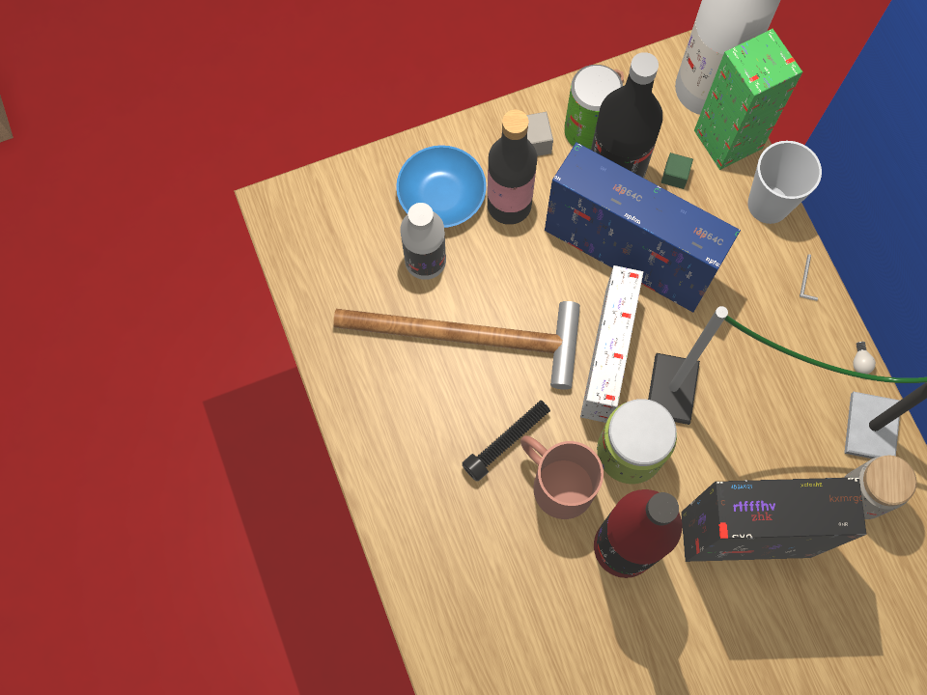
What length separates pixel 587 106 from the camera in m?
1.456

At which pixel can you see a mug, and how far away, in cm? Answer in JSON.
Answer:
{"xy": [564, 477], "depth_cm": 143.7}

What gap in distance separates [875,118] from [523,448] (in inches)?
39.31

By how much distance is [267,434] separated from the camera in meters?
2.368

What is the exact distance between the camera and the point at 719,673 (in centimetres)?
137.1

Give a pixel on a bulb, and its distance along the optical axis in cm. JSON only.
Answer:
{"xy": [863, 359], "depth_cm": 145.5}

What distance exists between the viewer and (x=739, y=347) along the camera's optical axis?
1488 millimetres

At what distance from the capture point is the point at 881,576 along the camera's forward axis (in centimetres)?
140.3

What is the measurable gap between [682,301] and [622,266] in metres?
0.089

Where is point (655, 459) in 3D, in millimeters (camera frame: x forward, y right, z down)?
(1329, 220, 129)

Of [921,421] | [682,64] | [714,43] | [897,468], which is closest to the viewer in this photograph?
[897,468]

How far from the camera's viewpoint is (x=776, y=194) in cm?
143.4

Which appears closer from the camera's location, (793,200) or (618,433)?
(618,433)

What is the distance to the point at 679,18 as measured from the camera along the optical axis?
2643 millimetres

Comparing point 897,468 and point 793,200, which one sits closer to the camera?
point 897,468

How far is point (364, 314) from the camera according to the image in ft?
4.855

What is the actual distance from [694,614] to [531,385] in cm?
34.3

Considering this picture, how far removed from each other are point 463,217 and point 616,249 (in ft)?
0.688

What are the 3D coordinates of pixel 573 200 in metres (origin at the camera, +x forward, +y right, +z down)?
(1.404, 0.133, -0.178)
